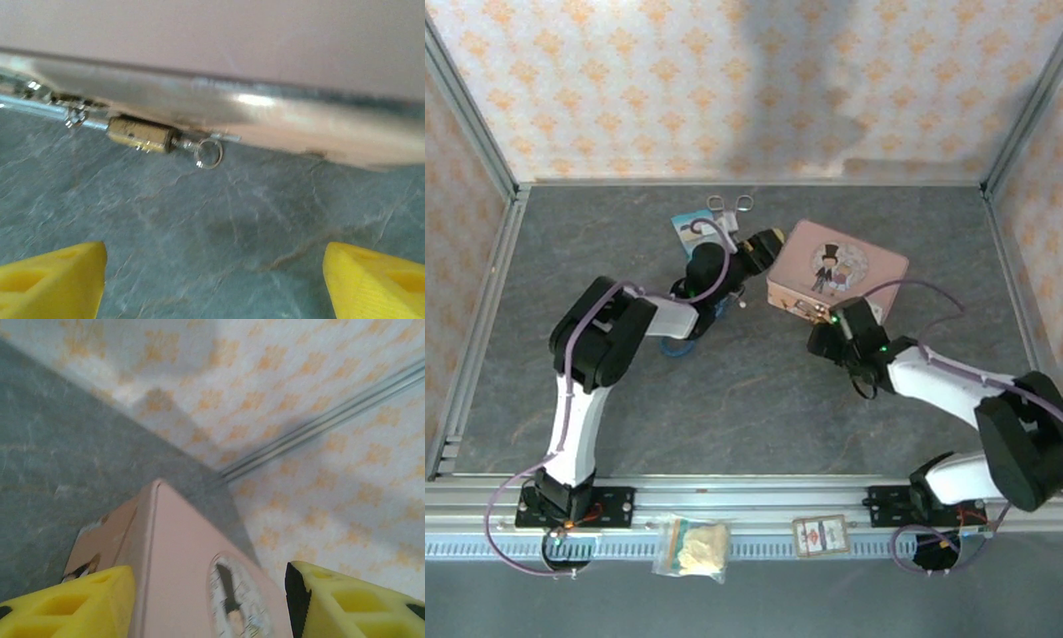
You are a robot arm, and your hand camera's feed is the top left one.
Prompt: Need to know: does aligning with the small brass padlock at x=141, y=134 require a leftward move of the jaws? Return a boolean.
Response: true

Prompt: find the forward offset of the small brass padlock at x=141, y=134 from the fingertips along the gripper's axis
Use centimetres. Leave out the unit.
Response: 3.9

